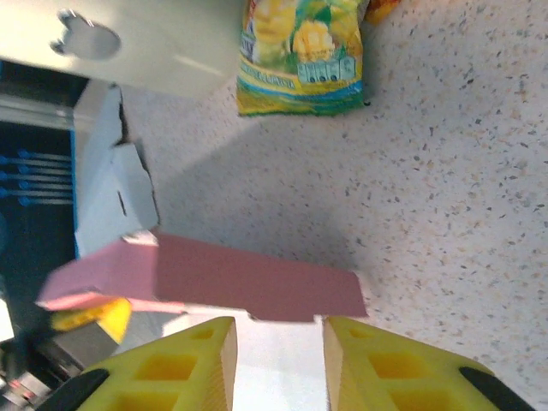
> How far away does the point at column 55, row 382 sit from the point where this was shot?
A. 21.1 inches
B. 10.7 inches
B
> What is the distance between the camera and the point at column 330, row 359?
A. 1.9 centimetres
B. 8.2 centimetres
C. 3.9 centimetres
B
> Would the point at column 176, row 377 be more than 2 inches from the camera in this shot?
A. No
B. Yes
B
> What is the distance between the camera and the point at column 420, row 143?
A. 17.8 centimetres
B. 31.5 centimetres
A
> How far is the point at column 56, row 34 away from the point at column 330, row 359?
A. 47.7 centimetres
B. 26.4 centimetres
B
